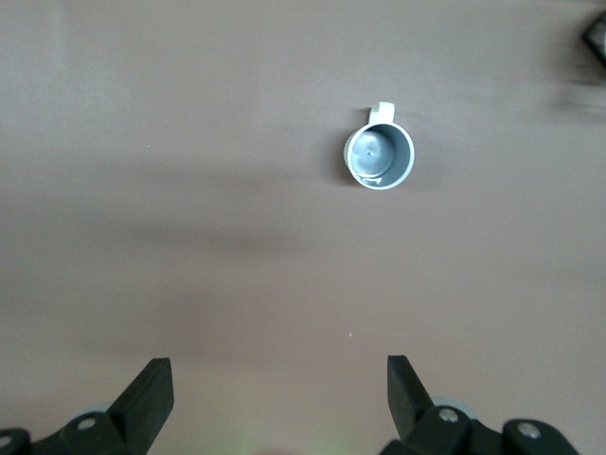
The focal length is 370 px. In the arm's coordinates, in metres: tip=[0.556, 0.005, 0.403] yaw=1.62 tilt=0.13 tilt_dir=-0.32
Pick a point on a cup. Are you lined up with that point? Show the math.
Cup: pixel (380, 151)
Where the gripper would land: (307, 205)
Gap right in the image ≈ 0.107 m
Gap up in the image ≈ 0.081 m
Image right, in the arm's axes = (cos(yaw), sin(yaw)) = (cos(1.62), sin(1.62)) = (-0.049, 0.999)
Image up, in the arm's axes = (-sin(yaw), cos(yaw)) = (-0.999, -0.049)
Move = gap right × image right + gap up × image up = 0.107 × (-0.049, 0.999) + 0.081 × (-0.999, -0.049) = (-0.086, 0.103) m
Goal = tip + move = (0.556, 0.005) + (-0.086, 0.103) = (0.470, 0.108) m
Distance to move = √((-0.086)² + 0.103²) = 0.134 m
Lined up (within 0.02 m)? 0.134 ≥ 0.02, so no
